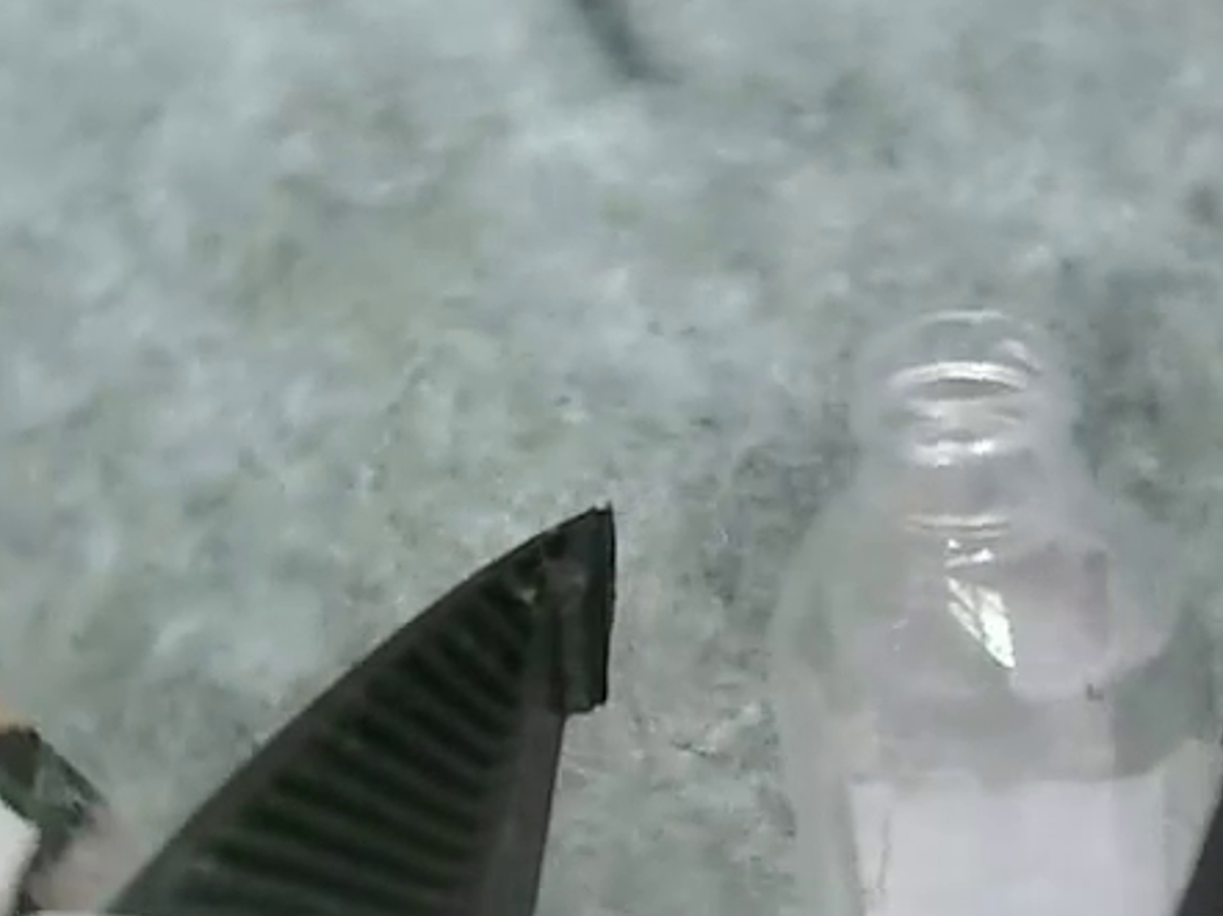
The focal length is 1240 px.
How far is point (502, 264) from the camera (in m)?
0.127
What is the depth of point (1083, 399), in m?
0.133
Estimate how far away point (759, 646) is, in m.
0.147
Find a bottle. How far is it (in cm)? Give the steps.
Pixel: (1014, 593)
Edges: (773, 666), (1210, 666)
Apparent size = 1210 - 773 = 437 px
Physical size ≈ 4.9 cm
Distance = focal length * physical size / apparent size = 1240 * 4.9 / 437 = 13.9 cm
